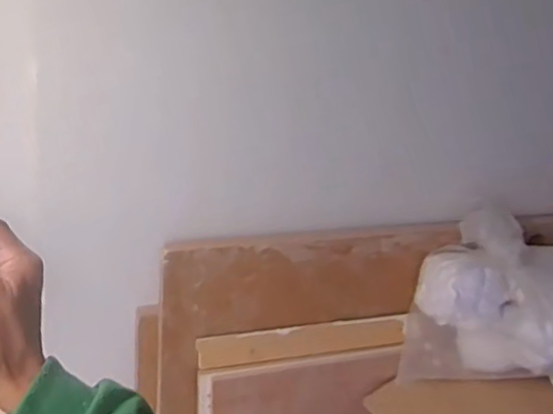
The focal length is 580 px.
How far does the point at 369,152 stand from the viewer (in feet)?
5.384

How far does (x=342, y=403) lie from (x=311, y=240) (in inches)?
19.27

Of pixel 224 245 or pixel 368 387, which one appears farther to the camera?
pixel 368 387

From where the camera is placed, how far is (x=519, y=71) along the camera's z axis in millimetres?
1714

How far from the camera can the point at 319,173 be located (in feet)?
5.409

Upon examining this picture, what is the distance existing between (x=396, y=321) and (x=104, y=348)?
0.819m

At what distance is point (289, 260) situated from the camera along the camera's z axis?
156.9cm

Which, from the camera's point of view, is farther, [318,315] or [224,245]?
[318,315]

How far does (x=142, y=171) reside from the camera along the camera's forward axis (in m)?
1.495

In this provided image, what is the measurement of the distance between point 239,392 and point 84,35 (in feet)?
3.299

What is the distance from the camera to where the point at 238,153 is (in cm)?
158.5

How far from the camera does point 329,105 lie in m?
1.595

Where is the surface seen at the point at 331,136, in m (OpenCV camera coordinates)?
(0.149, -0.201, 1.627)

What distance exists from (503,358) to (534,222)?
46.4cm

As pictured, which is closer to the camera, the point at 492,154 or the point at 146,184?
the point at 146,184

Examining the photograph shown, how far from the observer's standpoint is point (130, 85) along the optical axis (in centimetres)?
139.2

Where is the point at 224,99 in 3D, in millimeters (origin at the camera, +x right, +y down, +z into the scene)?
(-140, -290, 1520)

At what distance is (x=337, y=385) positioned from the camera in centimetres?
172.3

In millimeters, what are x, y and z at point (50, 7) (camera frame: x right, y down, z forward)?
(-502, -441, 1190)

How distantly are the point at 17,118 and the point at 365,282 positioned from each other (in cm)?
100.8

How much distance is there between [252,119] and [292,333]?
597 millimetres
